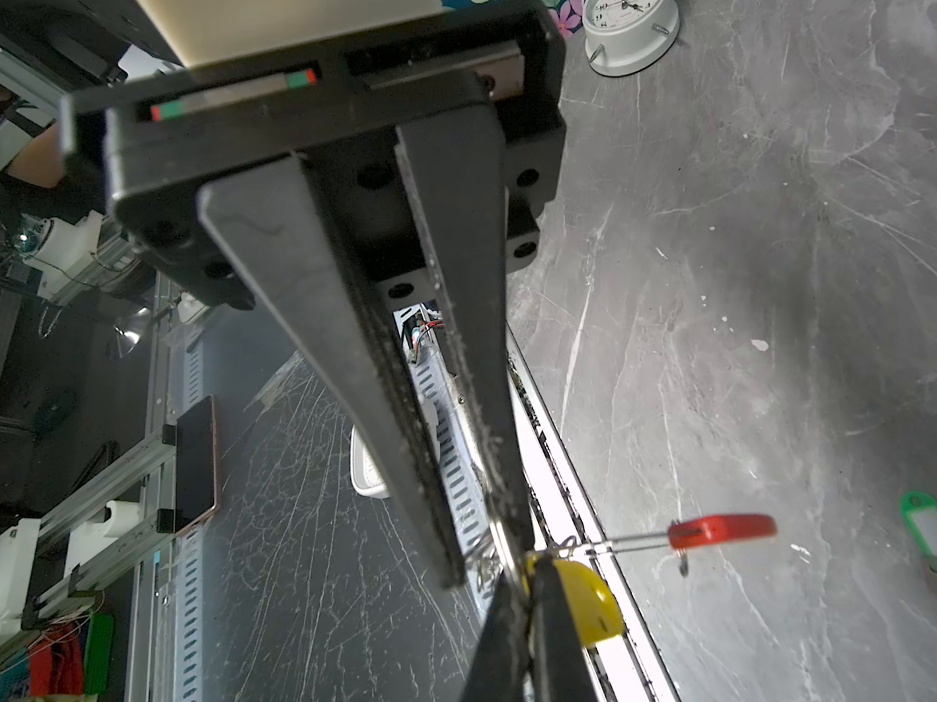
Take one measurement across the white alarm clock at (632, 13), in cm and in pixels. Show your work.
Actual size: about 10.6 cm
Endpoints: (583, 25), (675, 3)
Size in pixels = sqrt((675 - 583)^2 + (25 - 3)^2) = 95 px
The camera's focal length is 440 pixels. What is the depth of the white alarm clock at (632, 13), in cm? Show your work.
Depth = focal length * actual size / size in pixels = 440 * 10.6 / 95 = 49.1 cm
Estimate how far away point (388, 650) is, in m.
0.405
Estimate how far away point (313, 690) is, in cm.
42.3
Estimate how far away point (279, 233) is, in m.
0.079
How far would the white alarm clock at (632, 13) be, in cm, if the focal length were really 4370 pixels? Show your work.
Depth = focal length * actual size / size in pixels = 4370 * 10.6 / 95 = 487.6 cm
